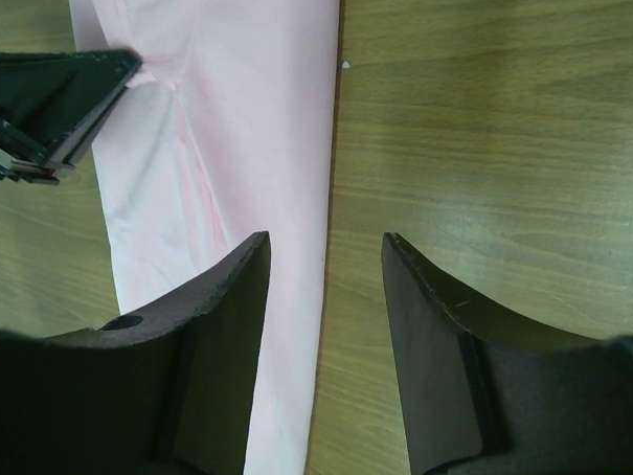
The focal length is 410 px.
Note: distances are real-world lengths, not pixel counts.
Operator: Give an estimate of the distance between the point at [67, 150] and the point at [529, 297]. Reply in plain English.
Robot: Straight-line distance, the point at [67, 150] to the point at [529, 297]: 298 millimeters.
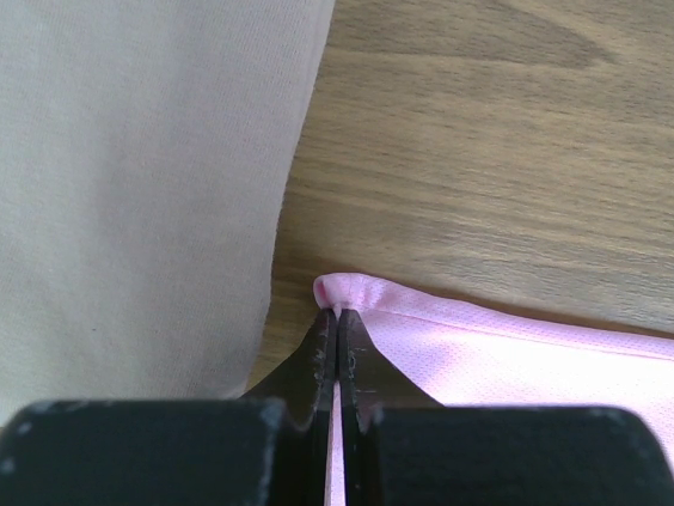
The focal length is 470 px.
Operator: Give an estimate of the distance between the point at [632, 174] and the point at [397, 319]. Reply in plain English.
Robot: Straight-line distance, the point at [632, 174] to the point at [397, 319]: 90 millimeters.
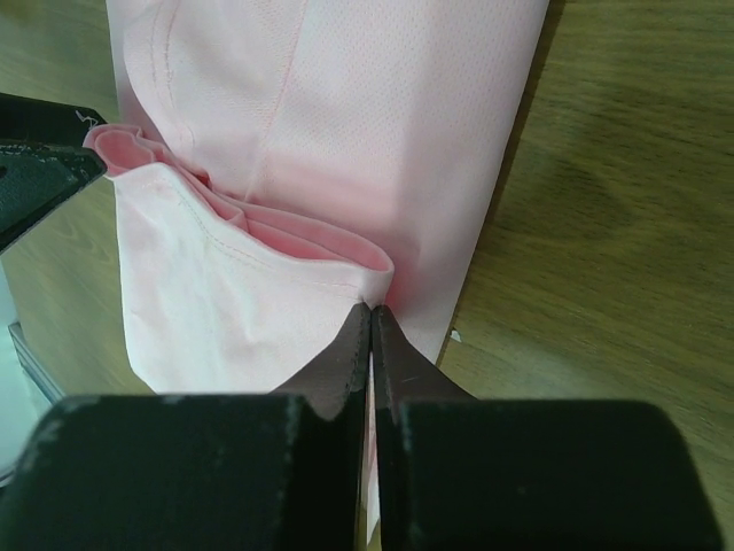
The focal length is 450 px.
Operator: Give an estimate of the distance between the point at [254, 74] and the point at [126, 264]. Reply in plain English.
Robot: Straight-line distance, the point at [254, 74] to the point at [126, 264]: 171 millimeters.
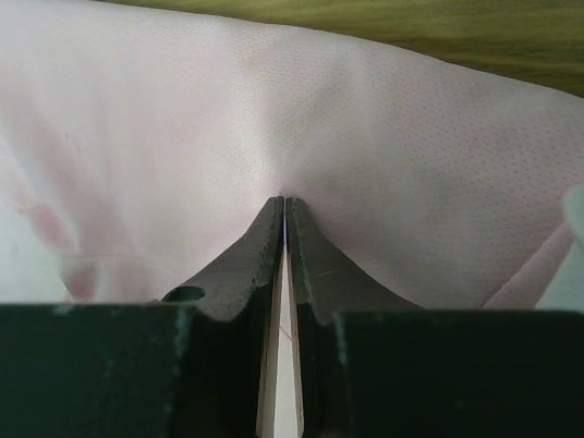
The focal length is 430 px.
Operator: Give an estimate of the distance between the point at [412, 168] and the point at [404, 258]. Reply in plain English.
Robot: Straight-line distance, the point at [412, 168] to the point at [404, 258]: 32 millimeters.
